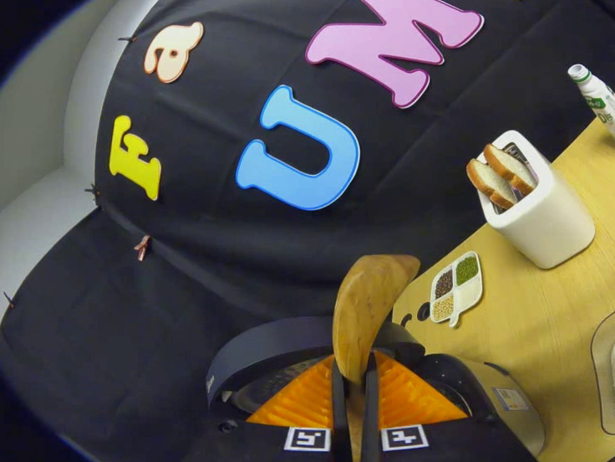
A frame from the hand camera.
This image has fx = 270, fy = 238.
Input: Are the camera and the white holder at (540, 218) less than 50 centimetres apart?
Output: Yep.
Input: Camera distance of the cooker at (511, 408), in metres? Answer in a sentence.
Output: The camera sees the cooker at (511, 408) at a depth of 0.150 metres.
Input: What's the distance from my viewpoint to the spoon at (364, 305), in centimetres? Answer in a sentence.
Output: The distance between the lens and the spoon at (364, 305) is 10.7 centimetres.
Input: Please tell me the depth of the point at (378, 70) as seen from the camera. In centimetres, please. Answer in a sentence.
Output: The point at (378, 70) is at a depth of 47.4 centimetres.
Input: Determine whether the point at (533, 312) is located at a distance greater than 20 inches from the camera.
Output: Nope.
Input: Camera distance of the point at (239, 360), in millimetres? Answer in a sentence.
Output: The point at (239, 360) lies at roughly 194 millimetres from the camera.
